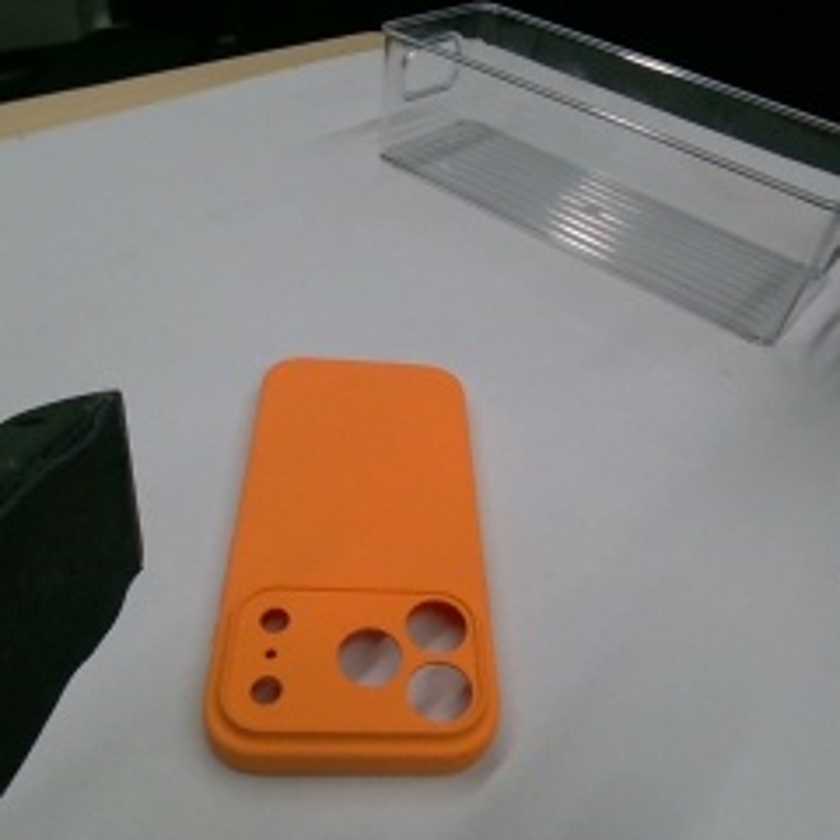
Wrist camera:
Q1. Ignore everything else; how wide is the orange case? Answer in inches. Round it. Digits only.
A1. 3

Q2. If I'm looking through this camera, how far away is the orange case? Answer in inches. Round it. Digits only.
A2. 8

